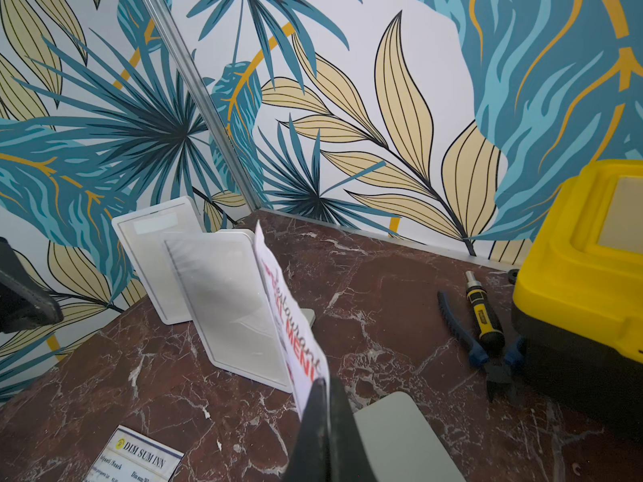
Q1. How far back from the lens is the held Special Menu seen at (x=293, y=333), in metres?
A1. Roughly 0.108 metres

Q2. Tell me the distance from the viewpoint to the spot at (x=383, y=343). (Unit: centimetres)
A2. Roughly 38.6 centimetres

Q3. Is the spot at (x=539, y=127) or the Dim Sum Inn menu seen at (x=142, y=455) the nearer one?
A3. The spot at (x=539, y=127)

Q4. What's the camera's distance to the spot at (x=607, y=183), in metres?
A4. Roughly 0.227 metres

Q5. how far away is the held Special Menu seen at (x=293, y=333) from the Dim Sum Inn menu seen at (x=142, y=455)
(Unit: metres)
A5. Roughly 0.428 metres

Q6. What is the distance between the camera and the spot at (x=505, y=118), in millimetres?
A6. Roughly 337 millimetres

